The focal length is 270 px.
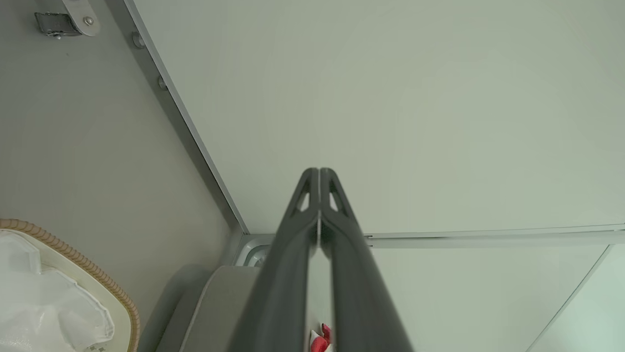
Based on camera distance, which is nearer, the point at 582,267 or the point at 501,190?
the point at 501,190

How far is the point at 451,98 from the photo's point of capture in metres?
0.532

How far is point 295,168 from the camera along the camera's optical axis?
70.9 centimetres

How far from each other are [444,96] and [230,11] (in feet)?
1.469

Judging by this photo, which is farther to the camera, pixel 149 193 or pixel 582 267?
pixel 582 267

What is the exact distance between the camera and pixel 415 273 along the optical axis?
932 millimetres

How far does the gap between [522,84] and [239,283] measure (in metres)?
0.742

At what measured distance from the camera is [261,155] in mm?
698

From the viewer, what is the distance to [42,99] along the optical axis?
40.7 cm

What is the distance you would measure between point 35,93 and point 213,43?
0.307 meters

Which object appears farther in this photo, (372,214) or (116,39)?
(372,214)

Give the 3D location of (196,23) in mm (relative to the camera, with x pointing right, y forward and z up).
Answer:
(-228, 506, 301)

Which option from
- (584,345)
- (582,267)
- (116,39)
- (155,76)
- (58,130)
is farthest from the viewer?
(584,345)

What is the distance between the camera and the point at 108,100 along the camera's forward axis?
0.523 metres

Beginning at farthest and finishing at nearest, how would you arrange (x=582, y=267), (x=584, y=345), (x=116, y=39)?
1. (x=584, y=345)
2. (x=582, y=267)
3. (x=116, y=39)

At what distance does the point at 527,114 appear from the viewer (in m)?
0.524

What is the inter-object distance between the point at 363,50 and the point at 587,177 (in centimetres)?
59.4

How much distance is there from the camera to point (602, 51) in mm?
430

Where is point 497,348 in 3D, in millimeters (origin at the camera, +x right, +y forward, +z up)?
(815, 1186, -761)

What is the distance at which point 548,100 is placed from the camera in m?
0.499

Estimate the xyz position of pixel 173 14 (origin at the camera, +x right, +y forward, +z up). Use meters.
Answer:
(-0.272, 0.500, 0.316)

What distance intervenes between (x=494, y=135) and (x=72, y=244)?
2.738 feet

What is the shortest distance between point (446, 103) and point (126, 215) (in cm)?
69.9
